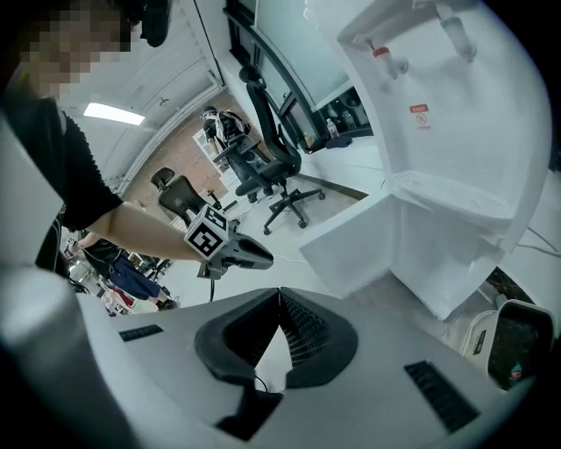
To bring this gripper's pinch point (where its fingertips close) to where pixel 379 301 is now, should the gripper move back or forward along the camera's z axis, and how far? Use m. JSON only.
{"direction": "forward", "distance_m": 0.304}

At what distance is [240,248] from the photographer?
283 millimetres

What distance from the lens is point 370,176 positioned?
0.67 meters

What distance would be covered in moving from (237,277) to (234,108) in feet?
11.13

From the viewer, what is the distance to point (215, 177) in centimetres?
299.4

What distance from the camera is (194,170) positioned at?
2.82 metres

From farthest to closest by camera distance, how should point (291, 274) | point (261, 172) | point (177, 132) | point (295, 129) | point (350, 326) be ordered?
point (177, 132), point (295, 129), point (261, 172), point (291, 274), point (350, 326)

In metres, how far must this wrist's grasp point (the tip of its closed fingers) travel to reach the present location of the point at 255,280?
0.86

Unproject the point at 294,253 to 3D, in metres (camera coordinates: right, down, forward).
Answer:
(0.094, 0.211, 0.882)

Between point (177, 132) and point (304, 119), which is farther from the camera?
point (177, 132)

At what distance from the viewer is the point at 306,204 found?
1297 millimetres

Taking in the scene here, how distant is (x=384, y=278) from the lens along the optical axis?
45.4cm

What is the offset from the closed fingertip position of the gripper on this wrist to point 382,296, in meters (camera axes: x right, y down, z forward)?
(0.413, 0.244, 0.307)

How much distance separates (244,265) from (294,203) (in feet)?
4.12

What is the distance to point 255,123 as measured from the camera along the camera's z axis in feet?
7.72

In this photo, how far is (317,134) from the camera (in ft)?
4.19

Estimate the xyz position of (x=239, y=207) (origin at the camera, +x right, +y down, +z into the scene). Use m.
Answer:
(-0.799, -0.297, 2.497)

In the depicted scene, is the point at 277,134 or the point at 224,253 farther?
the point at 277,134

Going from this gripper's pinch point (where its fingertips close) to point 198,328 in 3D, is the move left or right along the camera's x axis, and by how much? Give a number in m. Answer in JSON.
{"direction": "left", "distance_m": 0.031}

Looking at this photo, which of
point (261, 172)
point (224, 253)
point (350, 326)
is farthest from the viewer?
point (261, 172)

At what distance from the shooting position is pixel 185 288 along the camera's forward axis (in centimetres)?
138.9

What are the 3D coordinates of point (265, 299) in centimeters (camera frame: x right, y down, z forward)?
(-1.1, 5.6, 8.8)

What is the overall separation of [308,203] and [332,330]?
129.9 centimetres

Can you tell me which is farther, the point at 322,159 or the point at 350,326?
the point at 322,159

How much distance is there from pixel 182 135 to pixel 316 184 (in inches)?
130.64

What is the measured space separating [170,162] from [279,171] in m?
3.42

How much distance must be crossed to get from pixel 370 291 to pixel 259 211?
5.050ft
